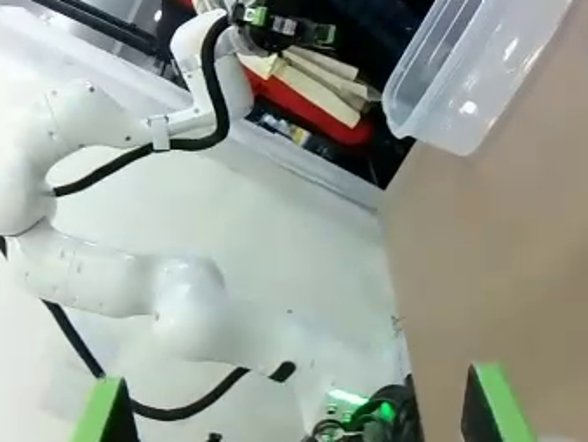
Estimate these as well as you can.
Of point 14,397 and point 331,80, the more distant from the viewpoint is point 14,397.
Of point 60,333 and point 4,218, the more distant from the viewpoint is point 60,333.
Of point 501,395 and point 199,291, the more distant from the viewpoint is point 199,291.
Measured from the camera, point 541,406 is 43 cm away.
